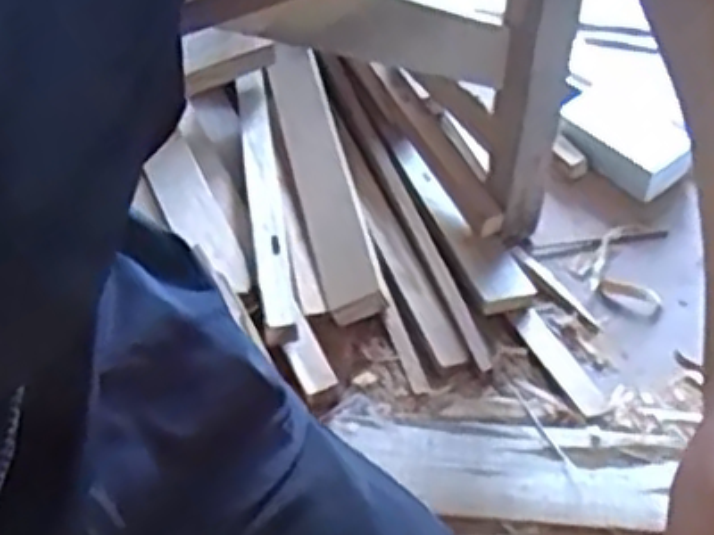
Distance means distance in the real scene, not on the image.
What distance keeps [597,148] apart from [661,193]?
0.120m

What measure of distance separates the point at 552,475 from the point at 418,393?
191mm

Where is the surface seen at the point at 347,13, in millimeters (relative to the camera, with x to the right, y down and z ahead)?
(-10, -258, 1065)

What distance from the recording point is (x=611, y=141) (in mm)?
1564

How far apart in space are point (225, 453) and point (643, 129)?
1.229 meters

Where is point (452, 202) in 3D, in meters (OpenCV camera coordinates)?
(0.132, -0.090, 1.455)

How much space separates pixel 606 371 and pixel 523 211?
0.246 meters

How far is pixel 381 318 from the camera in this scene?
1368mm

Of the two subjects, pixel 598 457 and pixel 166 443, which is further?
pixel 598 457

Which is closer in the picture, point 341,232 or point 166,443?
point 166,443

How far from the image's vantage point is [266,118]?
1544 mm

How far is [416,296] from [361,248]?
0.360 feet

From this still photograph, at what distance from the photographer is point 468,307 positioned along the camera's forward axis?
1366mm

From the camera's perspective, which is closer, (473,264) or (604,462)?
(604,462)

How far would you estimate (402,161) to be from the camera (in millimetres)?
1519

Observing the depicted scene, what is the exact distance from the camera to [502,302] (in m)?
1.369

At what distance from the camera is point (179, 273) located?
46.3cm

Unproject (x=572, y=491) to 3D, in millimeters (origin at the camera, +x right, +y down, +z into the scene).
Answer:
(248, 259, 1217)

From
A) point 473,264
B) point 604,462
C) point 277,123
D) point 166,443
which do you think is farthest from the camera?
point 277,123

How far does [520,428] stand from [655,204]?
45.6 centimetres

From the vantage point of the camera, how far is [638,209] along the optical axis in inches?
60.15

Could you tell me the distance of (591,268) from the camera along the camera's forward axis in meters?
1.456

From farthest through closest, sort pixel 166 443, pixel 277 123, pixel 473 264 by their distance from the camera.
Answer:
pixel 277 123
pixel 473 264
pixel 166 443
